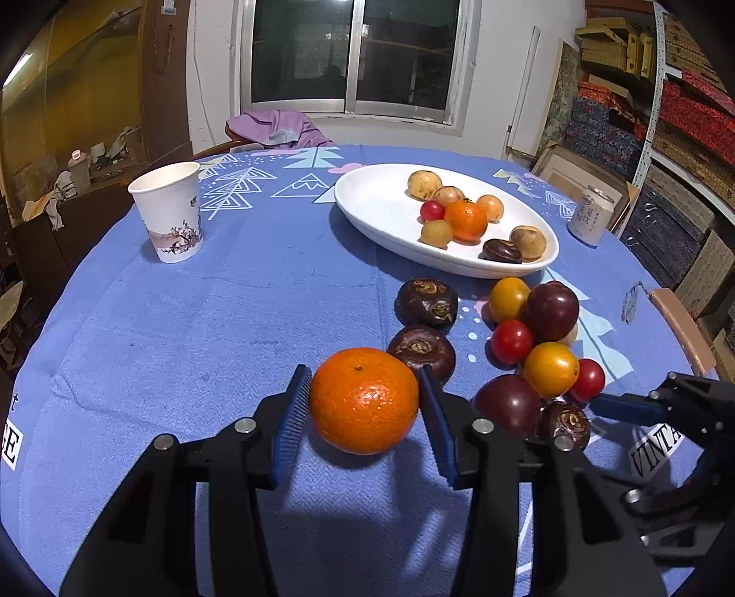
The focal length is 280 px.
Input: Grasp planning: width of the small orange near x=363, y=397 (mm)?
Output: Approximately 43 mm.
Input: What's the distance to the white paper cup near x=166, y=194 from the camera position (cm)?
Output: The camera is 18.1 cm from the white paper cup near x=166, y=194.
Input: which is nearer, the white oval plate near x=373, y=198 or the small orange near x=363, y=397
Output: The small orange, it seems.
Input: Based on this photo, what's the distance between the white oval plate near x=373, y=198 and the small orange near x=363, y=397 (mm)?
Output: It comes to 279 mm.
